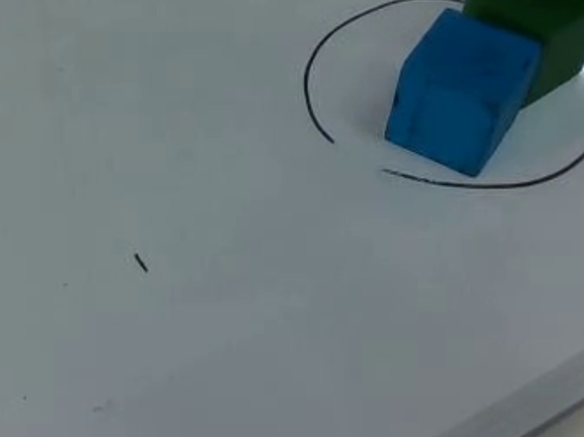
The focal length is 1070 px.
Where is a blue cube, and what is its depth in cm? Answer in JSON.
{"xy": [465, 77], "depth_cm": 48.5}
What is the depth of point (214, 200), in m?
0.510
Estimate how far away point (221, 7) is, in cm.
60.2
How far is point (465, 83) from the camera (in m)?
0.484
